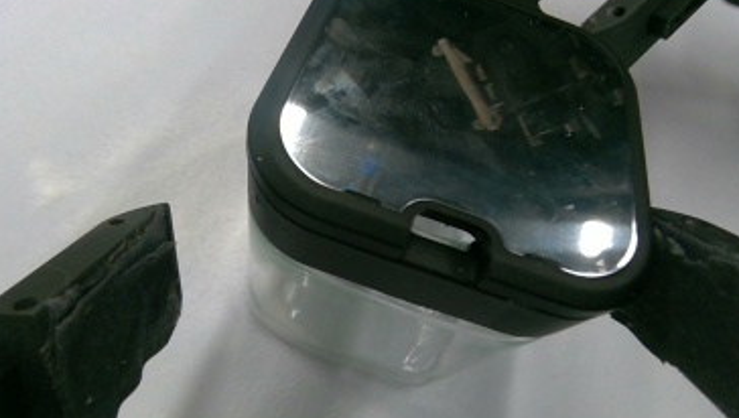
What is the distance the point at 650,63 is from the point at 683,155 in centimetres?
7.2

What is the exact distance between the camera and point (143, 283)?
2.95 inches

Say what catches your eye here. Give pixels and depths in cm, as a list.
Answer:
- glossy black lid (457,122): 8.9 cm

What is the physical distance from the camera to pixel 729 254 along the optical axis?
68 mm

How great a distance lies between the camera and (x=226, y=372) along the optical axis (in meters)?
0.131

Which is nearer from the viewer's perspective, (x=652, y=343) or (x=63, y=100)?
(x=652, y=343)

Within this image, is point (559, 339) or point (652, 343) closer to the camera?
point (652, 343)

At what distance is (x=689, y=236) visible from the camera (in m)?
0.074

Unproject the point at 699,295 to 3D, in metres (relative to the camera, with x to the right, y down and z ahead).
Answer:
(0.051, 0.013, 0.070)

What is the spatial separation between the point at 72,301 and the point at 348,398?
96 millimetres

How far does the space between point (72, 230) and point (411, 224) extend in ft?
0.413

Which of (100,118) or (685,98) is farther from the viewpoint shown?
(685,98)

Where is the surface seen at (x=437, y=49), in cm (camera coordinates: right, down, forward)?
(1.5, -3.6, 9.9)

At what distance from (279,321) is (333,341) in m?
0.019

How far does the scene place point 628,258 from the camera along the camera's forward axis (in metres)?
0.079

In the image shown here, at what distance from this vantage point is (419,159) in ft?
0.267

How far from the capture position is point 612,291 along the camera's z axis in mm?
77

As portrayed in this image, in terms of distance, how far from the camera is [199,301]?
139mm
